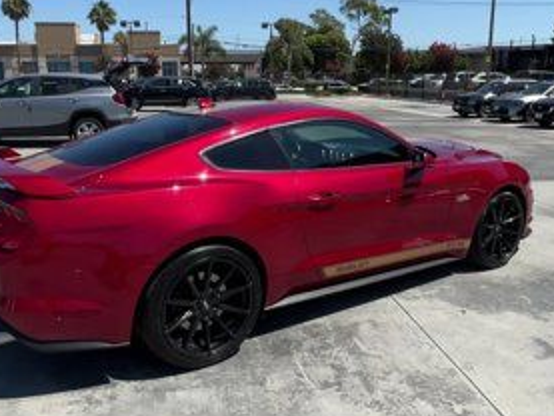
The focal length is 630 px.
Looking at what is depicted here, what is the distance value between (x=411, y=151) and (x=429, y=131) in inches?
572

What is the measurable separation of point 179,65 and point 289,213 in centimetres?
6897

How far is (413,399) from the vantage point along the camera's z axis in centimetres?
325

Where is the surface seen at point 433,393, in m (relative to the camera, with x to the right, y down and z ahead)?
(0.81, 0.95, 3.30)

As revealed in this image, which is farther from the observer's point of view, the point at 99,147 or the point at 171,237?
the point at 99,147

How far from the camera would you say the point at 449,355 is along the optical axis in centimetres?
371

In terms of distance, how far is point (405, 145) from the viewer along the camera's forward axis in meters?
4.42

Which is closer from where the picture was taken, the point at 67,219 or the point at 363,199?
the point at 67,219

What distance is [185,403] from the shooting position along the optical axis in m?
3.17

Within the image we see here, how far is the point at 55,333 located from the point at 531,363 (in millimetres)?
2616

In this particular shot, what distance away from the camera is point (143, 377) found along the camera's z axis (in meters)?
3.42

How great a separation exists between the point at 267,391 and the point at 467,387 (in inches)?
41.6

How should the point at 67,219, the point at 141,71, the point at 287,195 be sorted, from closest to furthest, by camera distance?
the point at 67,219
the point at 287,195
the point at 141,71

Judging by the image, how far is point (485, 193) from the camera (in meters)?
4.87

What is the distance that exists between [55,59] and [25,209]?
2735 inches

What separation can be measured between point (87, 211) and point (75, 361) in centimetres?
105

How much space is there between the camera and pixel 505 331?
4.05 metres

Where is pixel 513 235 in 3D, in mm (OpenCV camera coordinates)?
(1969, 219, 5300)

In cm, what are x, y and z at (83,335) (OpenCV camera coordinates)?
(-97, 63, 312)

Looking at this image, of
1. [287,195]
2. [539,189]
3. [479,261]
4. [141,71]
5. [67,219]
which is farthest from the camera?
[141,71]

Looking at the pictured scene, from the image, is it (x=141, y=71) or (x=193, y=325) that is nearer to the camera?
(x=193, y=325)

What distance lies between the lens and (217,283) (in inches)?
137

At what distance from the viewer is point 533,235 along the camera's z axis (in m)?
6.34
